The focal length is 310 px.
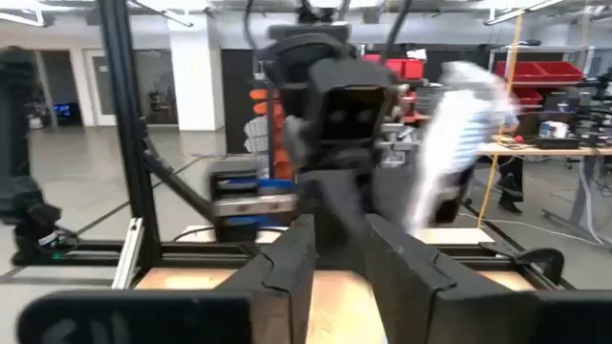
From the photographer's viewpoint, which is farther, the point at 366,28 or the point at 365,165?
the point at 366,28

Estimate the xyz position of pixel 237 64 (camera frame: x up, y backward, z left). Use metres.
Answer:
(1.549, -4.381, 0.990)

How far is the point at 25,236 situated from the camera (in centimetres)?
59.8

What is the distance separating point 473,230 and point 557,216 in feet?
8.80

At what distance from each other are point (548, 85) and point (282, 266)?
5112 millimetres

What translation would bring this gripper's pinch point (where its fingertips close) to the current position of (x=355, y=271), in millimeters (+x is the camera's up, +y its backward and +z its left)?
(-37, -64, -16)

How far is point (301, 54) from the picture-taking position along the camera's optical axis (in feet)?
0.79

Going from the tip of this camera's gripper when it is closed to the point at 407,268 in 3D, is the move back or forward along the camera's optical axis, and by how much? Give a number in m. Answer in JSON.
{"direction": "back", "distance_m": 0.040}

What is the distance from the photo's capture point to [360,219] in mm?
178

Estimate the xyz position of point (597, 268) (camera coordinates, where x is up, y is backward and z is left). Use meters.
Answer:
(-0.632, -2.026, -1.915)

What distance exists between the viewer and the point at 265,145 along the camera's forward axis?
2.66m

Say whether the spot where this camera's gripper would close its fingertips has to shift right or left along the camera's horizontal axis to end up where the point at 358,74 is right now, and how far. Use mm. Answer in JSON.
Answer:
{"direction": "right", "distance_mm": 23}

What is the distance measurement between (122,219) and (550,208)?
13.124ft

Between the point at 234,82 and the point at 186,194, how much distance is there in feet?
13.74

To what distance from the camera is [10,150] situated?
1.852 ft

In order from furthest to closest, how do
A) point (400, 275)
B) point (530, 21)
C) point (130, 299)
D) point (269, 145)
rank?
point (530, 21)
point (269, 145)
point (400, 275)
point (130, 299)

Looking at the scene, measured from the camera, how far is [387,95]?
0.658 feet

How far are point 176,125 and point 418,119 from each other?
4.41 metres

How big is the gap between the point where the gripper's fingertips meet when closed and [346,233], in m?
0.07

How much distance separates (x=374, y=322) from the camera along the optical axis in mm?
472

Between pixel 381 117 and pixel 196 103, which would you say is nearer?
pixel 381 117

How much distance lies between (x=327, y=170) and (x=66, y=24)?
6420 millimetres

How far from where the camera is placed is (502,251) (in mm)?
624

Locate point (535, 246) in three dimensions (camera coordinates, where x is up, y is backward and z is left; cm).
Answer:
(-54.8, -230.8, -171.7)

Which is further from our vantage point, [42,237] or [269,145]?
[269,145]

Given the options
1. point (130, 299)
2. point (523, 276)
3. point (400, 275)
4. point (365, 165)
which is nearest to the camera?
point (130, 299)

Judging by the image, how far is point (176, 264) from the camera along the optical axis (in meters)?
0.61
